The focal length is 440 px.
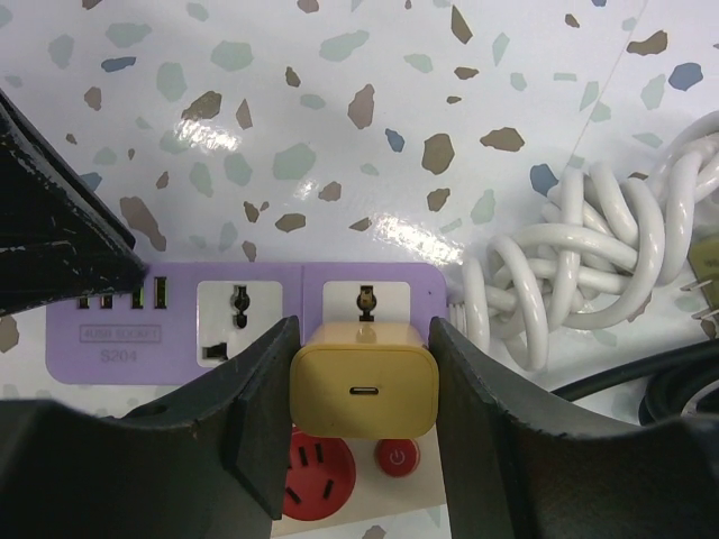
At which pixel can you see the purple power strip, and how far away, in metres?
[124, 337], 0.172 metres

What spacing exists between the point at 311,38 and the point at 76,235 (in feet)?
0.446

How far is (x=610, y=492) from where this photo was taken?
0.142ft

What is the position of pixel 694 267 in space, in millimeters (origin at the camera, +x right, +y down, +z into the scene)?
(149, -4, 199)

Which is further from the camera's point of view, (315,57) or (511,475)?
(315,57)

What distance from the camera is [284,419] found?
0.393 ft

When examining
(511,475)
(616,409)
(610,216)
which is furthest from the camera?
(616,409)

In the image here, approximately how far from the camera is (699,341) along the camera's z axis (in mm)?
199

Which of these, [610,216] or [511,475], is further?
[610,216]

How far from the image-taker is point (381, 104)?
0.666ft

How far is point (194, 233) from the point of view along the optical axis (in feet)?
0.668

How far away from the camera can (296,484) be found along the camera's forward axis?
17.0 cm

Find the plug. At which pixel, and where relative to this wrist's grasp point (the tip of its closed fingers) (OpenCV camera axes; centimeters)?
(363, 390), offset (0.0, 1.4, -2.5)

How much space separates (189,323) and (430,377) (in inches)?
3.95

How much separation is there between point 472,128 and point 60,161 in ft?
0.534

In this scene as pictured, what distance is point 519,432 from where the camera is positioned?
5.9 cm

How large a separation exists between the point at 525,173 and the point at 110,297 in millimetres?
184

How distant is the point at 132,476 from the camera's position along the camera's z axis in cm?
5.0

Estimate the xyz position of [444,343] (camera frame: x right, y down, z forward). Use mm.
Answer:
(21, 18, 121)
